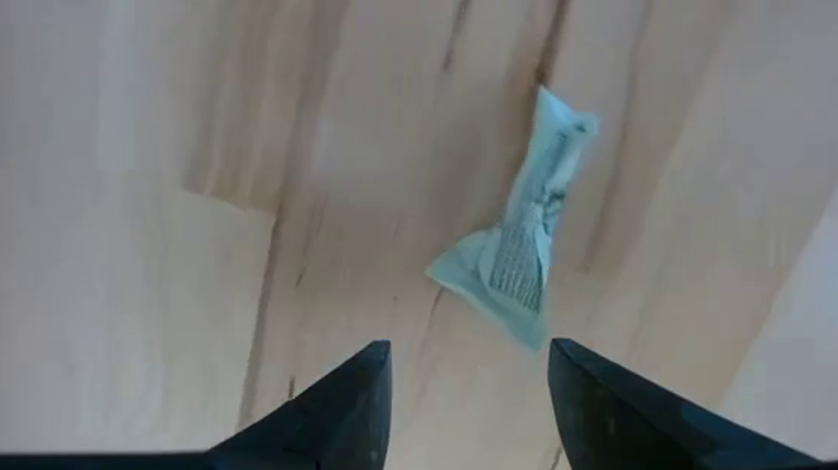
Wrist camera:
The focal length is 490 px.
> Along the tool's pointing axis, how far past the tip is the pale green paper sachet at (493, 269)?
0.4 in
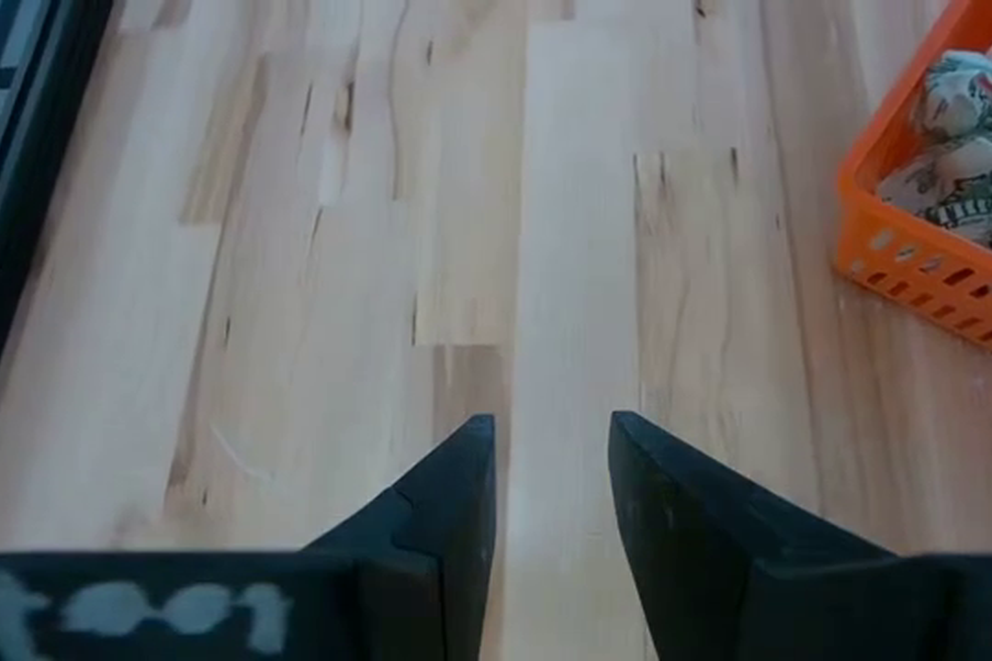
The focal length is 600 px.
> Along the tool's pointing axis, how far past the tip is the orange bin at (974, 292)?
2.3 in
